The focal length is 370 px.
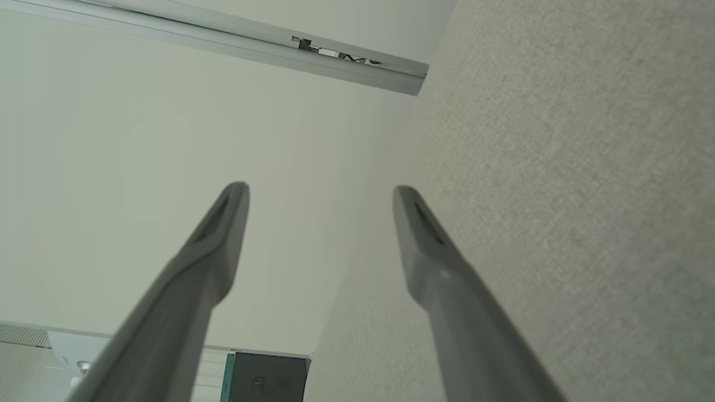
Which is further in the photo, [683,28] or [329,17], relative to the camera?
[329,17]

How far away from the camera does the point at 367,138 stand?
0.742 metres

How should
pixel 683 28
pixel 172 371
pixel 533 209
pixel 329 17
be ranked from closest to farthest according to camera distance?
pixel 172 371
pixel 683 28
pixel 533 209
pixel 329 17

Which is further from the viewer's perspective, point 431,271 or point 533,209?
point 533,209

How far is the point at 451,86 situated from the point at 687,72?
0.190 meters

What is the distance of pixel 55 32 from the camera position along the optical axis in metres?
0.547

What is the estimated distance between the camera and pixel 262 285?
1.017m

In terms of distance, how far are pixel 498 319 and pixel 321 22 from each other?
0.624 m

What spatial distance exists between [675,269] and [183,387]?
0.525ft

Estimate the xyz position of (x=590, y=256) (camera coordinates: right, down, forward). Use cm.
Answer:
(10.0, 2.4, 16.7)

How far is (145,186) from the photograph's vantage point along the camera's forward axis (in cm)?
76.1

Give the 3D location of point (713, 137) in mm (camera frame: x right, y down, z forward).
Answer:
(121, -21, 127)

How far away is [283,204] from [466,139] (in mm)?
621

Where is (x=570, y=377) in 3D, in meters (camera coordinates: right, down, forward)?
(0.093, 0.077, 0.170)

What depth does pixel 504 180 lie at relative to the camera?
224 millimetres

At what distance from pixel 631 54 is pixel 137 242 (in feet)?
3.235

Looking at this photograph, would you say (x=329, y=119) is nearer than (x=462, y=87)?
No

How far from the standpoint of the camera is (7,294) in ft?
3.085

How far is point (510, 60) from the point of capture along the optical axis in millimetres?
234

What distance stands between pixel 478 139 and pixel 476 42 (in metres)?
0.084

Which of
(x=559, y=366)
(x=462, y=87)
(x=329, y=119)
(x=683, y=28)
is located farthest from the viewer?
(x=329, y=119)

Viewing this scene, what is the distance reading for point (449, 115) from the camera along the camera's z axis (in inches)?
12.08

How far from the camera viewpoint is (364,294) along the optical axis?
0.449m
